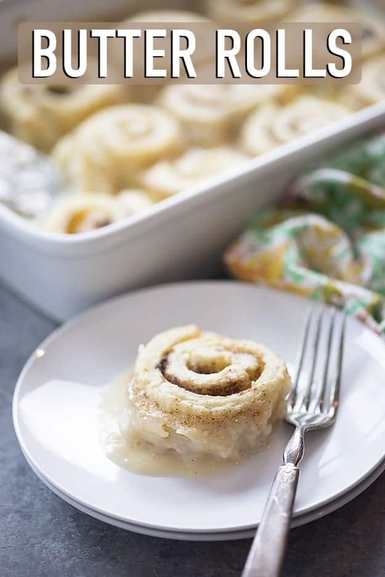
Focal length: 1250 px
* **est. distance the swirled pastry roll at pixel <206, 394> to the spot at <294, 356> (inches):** 3
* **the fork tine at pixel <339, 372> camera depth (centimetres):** 55
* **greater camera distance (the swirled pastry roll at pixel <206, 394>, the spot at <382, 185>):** spot at <382, 185>
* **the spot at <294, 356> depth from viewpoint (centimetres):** 58
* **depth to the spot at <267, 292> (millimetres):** 605
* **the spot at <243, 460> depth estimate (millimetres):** 513
